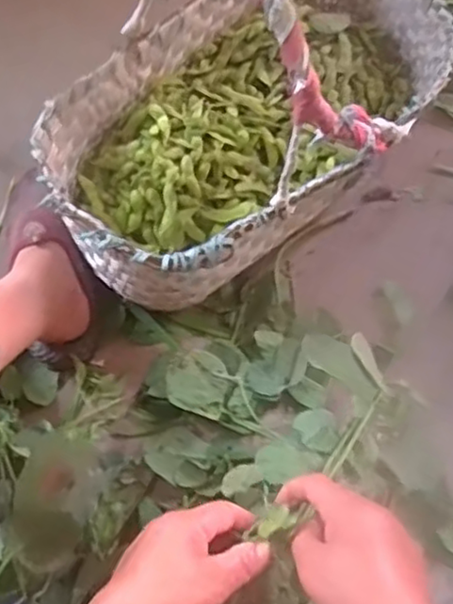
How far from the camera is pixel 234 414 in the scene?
2.371 feet

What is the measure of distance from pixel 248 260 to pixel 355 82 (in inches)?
10.83

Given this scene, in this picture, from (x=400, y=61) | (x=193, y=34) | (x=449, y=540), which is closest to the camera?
(x=449, y=540)

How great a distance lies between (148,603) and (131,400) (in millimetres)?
347

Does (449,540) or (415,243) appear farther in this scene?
(415,243)

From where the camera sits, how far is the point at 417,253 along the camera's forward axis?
81.3 cm

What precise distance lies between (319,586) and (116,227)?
0.45 m

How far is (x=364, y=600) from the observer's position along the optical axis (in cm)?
39.8

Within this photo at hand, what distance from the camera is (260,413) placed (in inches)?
28.90

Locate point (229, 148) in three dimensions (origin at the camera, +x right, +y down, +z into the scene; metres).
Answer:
(0.003, -0.172, 0.726)

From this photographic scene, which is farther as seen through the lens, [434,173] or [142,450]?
[434,173]

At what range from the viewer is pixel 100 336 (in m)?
0.75

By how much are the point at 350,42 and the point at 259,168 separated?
0.671ft

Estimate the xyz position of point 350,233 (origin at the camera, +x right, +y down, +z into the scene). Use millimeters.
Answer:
(155, -86, 822)

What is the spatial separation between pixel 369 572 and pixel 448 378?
36.0 centimetres

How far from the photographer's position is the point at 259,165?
2.486 feet

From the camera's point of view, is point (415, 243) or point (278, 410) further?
point (415, 243)

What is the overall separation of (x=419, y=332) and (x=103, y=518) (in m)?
0.40

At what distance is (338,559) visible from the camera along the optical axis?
42.0 centimetres

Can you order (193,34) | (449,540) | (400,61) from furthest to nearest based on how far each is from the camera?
(400,61)
(193,34)
(449,540)

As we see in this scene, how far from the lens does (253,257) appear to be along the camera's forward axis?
735 millimetres

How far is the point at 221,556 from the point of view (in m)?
0.44

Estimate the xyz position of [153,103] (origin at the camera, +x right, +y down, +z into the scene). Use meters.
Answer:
(-0.082, -0.222, 0.721)
